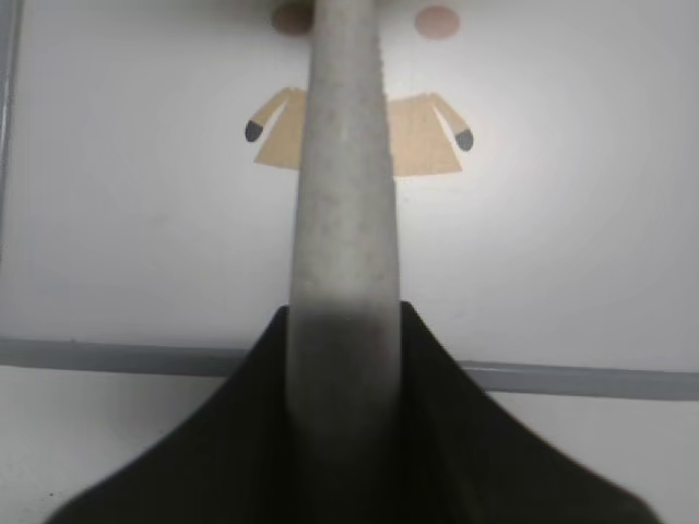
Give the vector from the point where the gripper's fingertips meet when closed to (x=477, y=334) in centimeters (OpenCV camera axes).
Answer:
(3.7, 0.1, 3.3)

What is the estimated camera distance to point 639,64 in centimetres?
15.4

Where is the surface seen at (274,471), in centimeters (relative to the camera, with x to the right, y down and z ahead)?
(-1.1, 3.2, 7.5)

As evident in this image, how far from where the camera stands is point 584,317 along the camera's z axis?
152 mm

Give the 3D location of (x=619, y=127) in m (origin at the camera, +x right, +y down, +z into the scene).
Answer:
(0.076, -0.033, 0.153)

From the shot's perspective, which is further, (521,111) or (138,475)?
(521,111)

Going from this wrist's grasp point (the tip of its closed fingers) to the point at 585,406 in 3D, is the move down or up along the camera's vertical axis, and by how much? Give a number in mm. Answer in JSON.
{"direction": "down", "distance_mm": 22}

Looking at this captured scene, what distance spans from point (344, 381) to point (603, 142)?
113 mm

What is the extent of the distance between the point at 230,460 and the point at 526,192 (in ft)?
0.383

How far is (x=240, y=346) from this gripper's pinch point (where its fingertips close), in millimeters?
49

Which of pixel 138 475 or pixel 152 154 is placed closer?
pixel 138 475

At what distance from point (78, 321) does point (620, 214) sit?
6.36 inches

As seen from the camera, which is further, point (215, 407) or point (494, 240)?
point (494, 240)

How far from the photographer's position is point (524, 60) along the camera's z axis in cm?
15.6

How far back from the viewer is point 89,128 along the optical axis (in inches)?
6.45

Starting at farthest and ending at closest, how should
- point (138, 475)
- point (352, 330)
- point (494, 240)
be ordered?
point (494, 240)
point (352, 330)
point (138, 475)

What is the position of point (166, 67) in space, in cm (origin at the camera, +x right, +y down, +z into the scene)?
(-5.6, -5.3, 16.2)

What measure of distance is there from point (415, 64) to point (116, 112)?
0.091 m

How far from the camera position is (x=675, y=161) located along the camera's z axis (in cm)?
15.2

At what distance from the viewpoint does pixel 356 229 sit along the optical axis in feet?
0.293

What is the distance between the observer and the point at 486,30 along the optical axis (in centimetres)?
15.7

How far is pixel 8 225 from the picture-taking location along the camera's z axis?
0.165 meters

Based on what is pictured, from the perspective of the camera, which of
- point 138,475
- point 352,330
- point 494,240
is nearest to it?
point 138,475

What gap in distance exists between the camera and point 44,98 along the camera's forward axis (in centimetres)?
16.5

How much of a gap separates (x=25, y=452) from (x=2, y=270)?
0.188 feet

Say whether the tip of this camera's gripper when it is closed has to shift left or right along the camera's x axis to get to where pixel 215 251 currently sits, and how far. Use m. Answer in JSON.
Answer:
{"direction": "left", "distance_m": 0.039}
